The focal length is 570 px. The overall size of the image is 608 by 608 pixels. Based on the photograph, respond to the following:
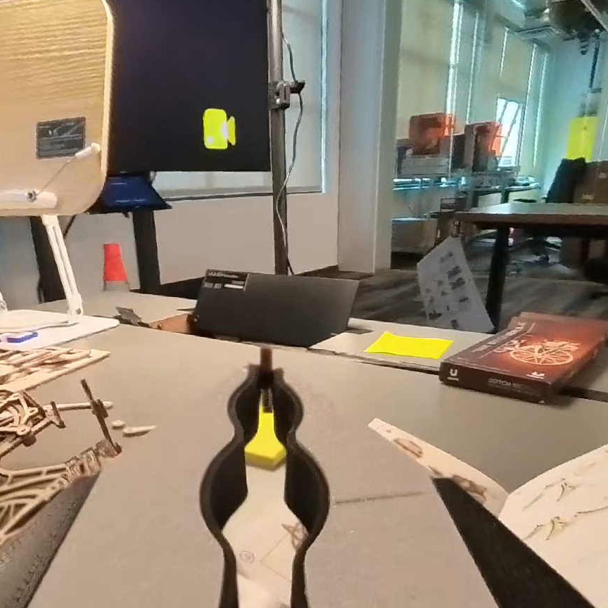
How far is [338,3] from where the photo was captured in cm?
569.5

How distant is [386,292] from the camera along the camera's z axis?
15.881ft

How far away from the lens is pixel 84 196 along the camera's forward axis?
655 millimetres

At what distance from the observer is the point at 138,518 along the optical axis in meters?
0.081

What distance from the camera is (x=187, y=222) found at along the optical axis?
164.02 inches

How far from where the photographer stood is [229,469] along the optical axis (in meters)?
0.096

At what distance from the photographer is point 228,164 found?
2.409 m

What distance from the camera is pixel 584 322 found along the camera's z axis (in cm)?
63.0

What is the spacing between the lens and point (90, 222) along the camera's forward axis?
3333mm
